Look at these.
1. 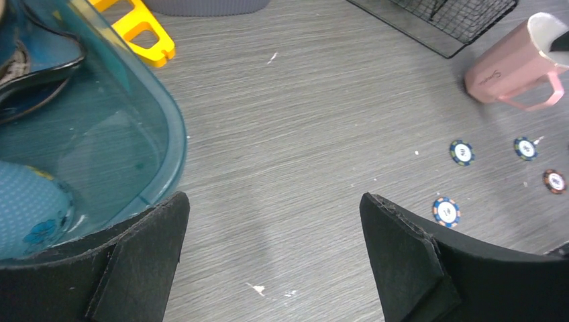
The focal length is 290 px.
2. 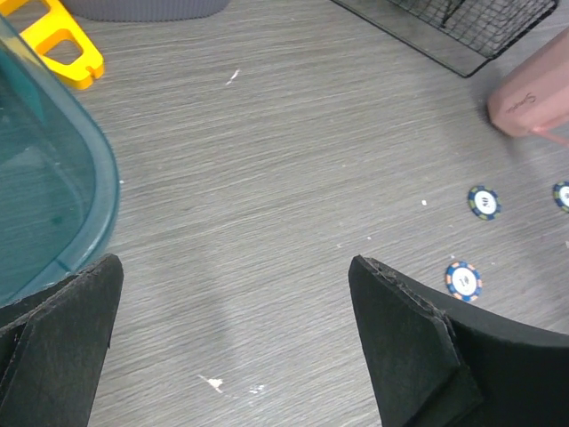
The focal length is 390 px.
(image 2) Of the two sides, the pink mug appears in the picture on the right.
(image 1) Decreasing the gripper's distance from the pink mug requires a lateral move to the right.
